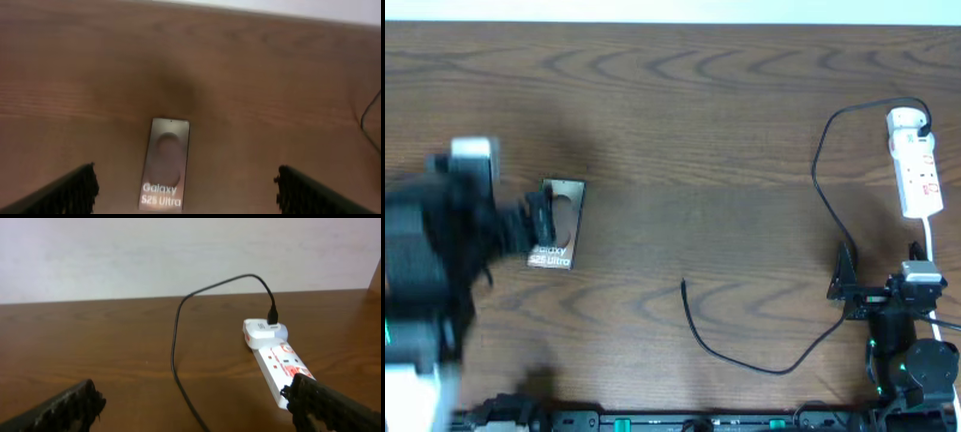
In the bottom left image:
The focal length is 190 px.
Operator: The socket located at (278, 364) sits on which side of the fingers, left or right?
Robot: Confirmed: right.
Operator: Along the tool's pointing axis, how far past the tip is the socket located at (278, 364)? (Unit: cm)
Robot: It's 18.3 cm.
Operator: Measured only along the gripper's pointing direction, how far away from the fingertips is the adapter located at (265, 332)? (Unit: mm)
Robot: 226 mm from the fingertips.
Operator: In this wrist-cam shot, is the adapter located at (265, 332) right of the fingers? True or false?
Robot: True
